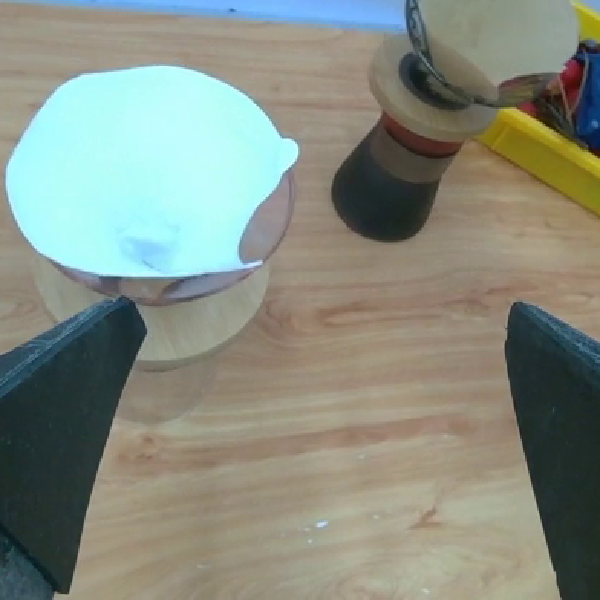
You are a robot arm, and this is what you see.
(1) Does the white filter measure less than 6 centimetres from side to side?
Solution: No
